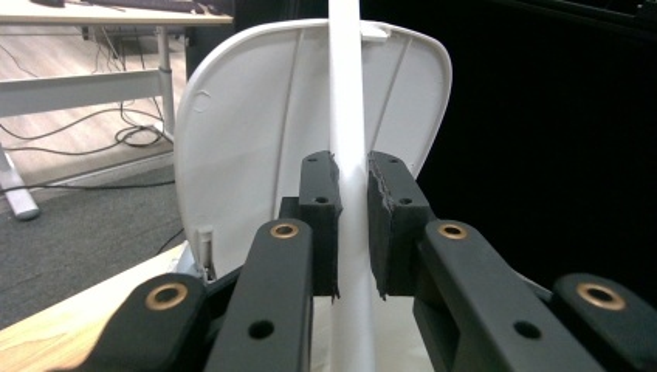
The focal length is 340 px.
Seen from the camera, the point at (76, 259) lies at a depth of 115.6 cm.
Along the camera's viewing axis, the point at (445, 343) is 6.8 cm out.
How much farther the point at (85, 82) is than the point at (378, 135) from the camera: 132.3 cm.
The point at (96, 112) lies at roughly 202.6 cm from the camera.
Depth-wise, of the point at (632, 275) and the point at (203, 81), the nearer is the point at (203, 81).
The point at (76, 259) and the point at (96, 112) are 123.8 cm apart.
